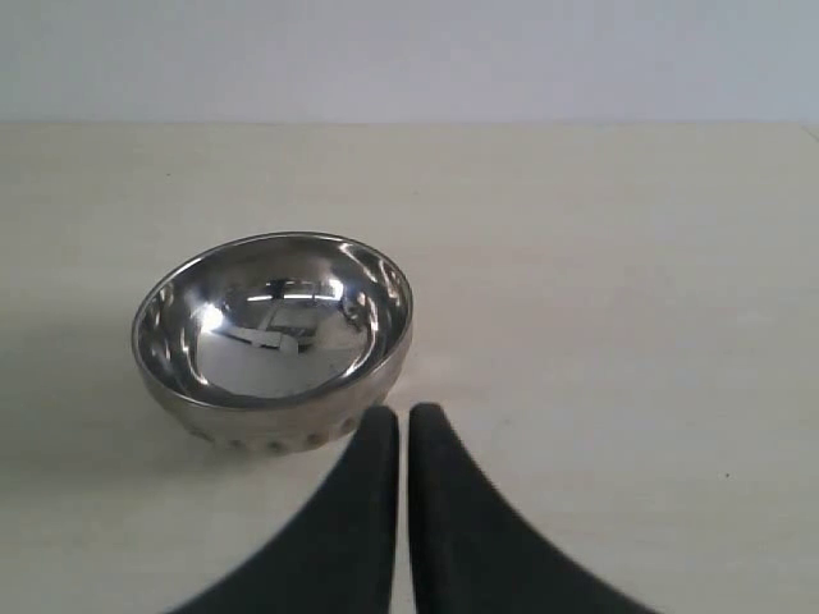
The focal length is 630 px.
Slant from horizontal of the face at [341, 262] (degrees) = 66 degrees
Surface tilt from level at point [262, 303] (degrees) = 20 degrees
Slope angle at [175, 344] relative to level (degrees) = 51 degrees
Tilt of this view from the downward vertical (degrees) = 51 degrees
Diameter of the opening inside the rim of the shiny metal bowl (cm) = 12.5 centimeters
